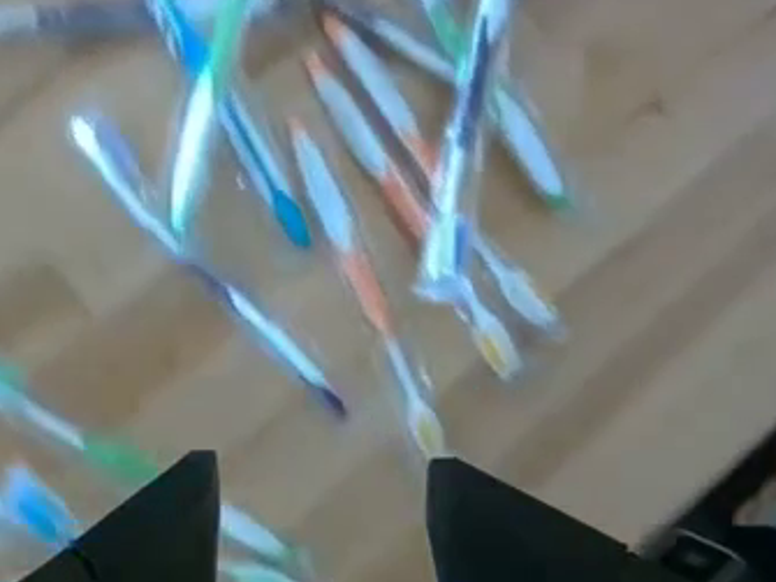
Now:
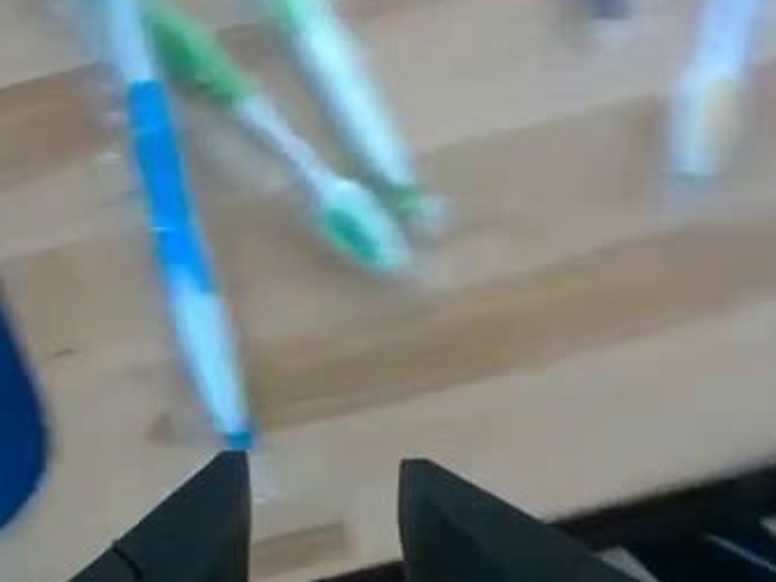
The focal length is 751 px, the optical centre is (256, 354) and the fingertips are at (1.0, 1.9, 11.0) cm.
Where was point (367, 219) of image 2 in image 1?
out of view
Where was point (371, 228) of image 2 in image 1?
out of view
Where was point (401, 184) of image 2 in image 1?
[280, 555]
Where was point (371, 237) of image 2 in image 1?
out of view
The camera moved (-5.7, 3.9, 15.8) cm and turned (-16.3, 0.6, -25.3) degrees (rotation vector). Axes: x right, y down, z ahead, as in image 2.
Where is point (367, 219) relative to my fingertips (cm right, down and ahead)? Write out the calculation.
Match in image 1: out of view, so can't triangulate
Depth by eye: about 23.3 cm
Right of the camera = (x - centre x) * depth / focal length = (367 - 256) * 23.3 / 751 = 3.4 cm
Down from the camera = (y - centre y) * depth / focal length = (219 - 354) * 23.3 / 751 = -4.2 cm
From the fingertips = (right, down, depth) - fingertips = (3.4, -4.2, 23.3) - (1.0, 1.9, 11.0) = (2.4, -6.1, 12.3) cm
Would the fingertips close on that exact spot? no
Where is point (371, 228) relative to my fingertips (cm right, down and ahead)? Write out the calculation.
Match in image 1: out of view, so can't triangulate
Depth by eye: about 23.4 cm
Right of the camera = (x - centre x) * depth / focal length = (371 - 256) * 23.4 / 751 = 3.6 cm
Down from the camera = (y - centre y) * depth / focal length = (228 - 354) * 23.4 / 751 = -3.9 cm
From the fingertips = (right, down, depth) - fingertips = (3.6, -3.9, 23.4) - (1.0, 1.9, 11.0) = (2.6, -5.8, 12.4) cm
Would the fingertips close on that exact spot? no
